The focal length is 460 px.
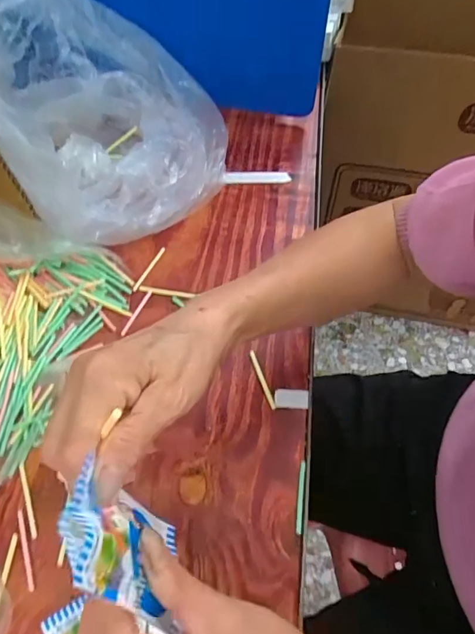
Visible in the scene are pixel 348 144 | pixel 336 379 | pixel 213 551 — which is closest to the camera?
pixel 213 551

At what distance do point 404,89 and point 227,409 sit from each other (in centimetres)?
65.1

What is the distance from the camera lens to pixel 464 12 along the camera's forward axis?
0.894m

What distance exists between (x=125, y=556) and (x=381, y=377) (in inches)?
16.06

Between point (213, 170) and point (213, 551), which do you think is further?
point (213, 170)

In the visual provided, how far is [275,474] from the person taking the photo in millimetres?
393

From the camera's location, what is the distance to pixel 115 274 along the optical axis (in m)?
0.498

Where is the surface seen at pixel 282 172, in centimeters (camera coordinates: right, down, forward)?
(5.7, -18.3, 58.6)

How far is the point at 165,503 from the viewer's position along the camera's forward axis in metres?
0.374

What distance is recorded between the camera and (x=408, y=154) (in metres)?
0.913

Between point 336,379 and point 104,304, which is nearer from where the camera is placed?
point 104,304

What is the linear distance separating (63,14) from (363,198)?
22.75 inches

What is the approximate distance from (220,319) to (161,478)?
0.174m

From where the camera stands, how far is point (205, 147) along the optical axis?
49.6 centimetres

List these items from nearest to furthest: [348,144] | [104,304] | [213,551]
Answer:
[213,551] → [104,304] → [348,144]

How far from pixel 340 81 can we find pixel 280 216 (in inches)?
12.55

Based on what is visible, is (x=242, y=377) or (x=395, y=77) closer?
(x=242, y=377)

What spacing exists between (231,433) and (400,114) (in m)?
0.689

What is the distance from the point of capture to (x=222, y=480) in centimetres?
38.8

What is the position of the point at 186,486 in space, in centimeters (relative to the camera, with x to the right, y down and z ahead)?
(-4.3, 14.2, 38.6)

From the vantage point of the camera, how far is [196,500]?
1.249 feet

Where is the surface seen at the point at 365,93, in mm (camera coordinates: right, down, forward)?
(210, -366, 760)

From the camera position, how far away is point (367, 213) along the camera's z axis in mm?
381
